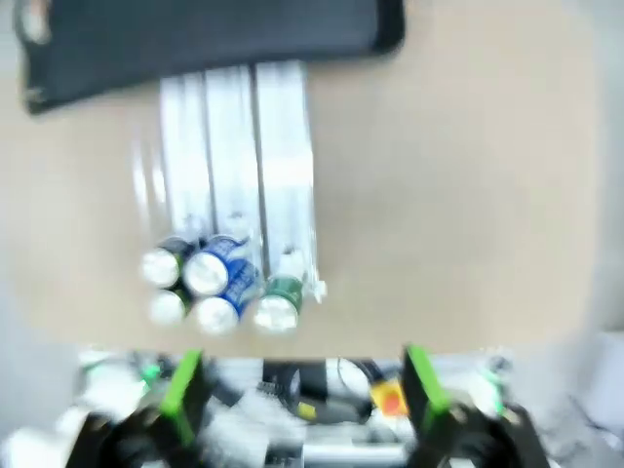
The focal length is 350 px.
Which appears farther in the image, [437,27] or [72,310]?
[72,310]

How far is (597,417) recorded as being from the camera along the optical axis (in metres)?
1.336

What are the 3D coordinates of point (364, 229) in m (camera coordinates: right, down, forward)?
(0.073, -0.020, 0.504)

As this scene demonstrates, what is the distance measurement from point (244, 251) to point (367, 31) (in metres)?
0.338

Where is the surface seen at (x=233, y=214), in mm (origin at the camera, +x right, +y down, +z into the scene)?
(-115, -42, 504)

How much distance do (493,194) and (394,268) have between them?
7.37 inches

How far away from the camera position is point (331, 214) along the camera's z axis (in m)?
0.502

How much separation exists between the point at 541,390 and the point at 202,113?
81.26 inches

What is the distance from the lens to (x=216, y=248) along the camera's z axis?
0.406 meters

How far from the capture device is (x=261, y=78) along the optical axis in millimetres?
452

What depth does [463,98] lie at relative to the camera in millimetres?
444

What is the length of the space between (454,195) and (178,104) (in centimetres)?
42.3

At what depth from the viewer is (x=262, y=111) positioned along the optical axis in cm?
46.5

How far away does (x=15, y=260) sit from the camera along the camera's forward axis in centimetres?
58.4

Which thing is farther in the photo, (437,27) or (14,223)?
(14,223)

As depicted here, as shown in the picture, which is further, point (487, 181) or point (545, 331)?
point (545, 331)

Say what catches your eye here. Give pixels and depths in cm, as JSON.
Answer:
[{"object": "tray", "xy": [195, 39], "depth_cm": 42.6}]

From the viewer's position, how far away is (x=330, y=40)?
419 millimetres
